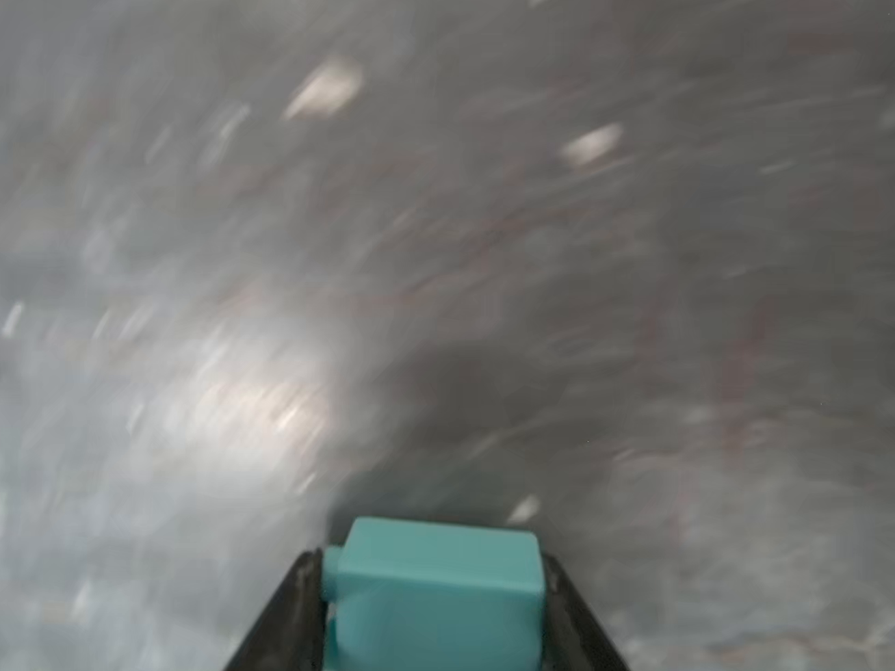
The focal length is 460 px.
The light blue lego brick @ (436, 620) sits 0.015 m from the gripper's fingertips.
